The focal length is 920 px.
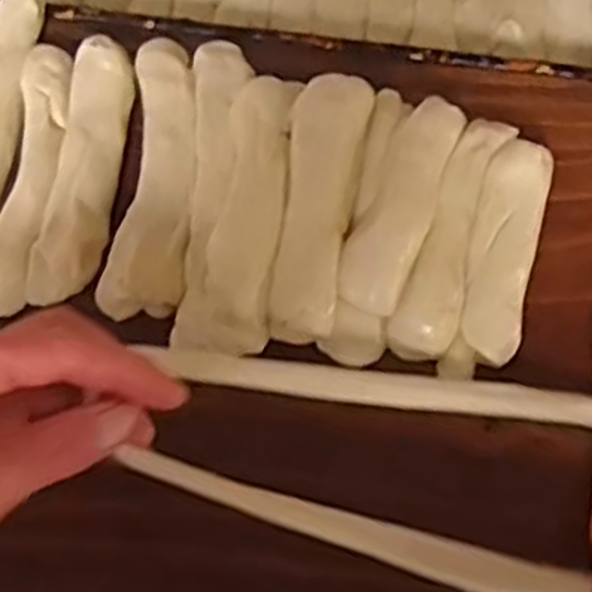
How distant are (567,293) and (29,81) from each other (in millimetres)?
284

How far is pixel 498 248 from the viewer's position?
41.2 centimetres

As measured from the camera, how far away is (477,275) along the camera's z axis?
0.41m

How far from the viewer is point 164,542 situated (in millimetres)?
397

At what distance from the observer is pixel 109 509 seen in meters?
0.39

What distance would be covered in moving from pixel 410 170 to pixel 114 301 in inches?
5.83

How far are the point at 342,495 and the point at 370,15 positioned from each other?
0.27m

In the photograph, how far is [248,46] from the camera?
0.47 metres

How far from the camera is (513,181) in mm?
422

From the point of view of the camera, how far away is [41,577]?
0.38 meters

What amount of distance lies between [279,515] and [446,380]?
89 millimetres

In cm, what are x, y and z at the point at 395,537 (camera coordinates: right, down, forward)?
(4.1, 9.6, 37.7)

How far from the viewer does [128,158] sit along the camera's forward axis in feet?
1.49

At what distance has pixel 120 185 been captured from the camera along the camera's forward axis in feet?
1.47

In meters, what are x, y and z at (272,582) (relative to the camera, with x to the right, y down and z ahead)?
(-0.009, 0.118, 0.399)

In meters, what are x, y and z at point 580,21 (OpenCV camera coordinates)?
(0.163, -0.156, 0.505)

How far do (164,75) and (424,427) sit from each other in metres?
0.21
